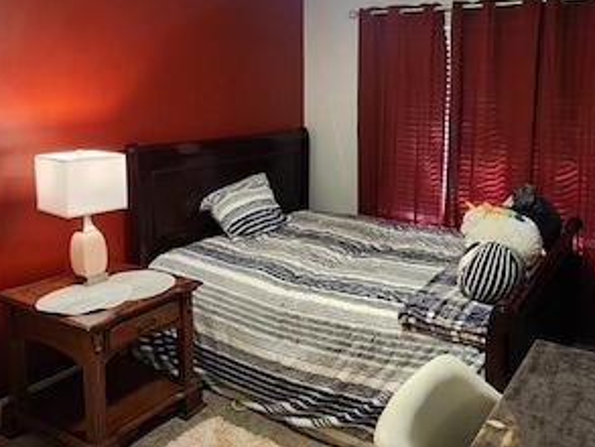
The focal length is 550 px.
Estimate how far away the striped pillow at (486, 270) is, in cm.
237.1
